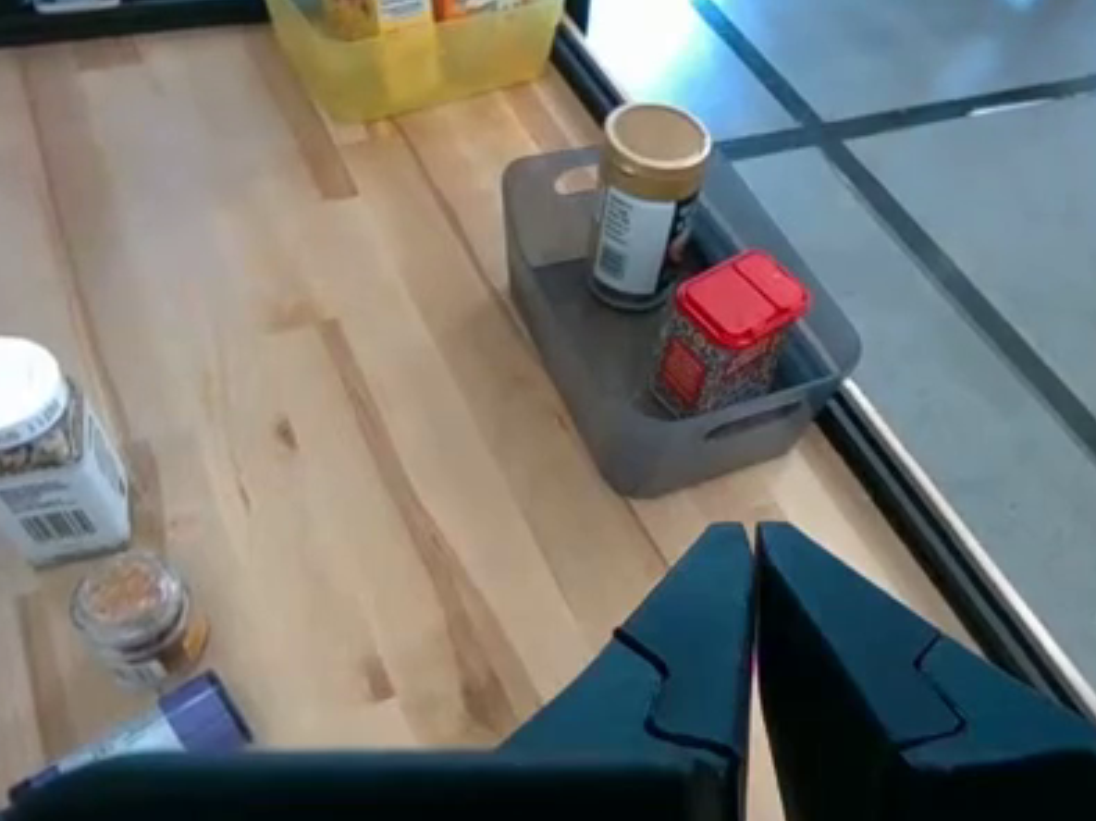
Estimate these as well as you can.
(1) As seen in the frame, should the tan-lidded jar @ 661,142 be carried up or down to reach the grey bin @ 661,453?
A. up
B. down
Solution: B.
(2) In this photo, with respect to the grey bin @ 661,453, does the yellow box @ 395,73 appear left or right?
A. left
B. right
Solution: A.
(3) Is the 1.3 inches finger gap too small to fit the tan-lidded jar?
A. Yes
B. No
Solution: A.
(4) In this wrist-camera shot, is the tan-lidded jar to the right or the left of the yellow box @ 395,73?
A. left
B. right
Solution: B.
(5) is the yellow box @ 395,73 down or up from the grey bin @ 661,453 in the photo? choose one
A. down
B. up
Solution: B.
